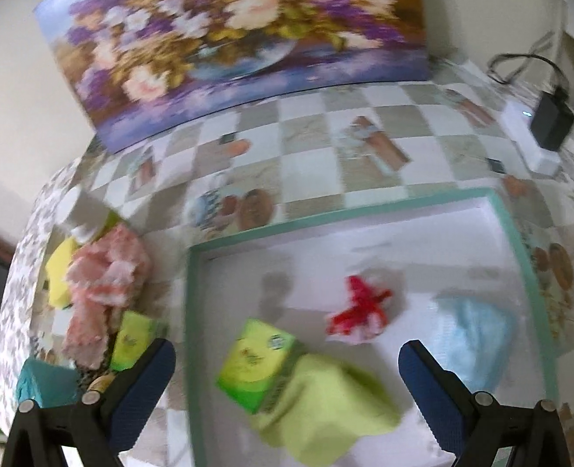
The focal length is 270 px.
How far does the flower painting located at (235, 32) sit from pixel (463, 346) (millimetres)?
443
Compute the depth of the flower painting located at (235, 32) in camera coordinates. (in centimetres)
30.0
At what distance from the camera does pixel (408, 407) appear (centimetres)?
15.4
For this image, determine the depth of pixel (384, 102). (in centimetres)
31.6
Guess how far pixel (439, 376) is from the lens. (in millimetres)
70
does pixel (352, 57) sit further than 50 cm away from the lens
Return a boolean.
false
